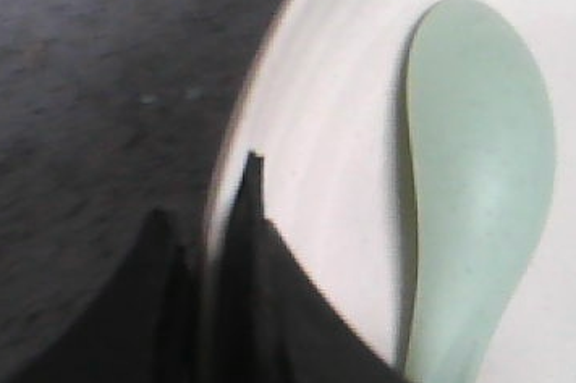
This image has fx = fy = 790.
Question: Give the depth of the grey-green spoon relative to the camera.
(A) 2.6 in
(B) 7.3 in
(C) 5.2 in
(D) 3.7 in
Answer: (B)

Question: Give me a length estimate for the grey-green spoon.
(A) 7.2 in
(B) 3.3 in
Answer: (B)

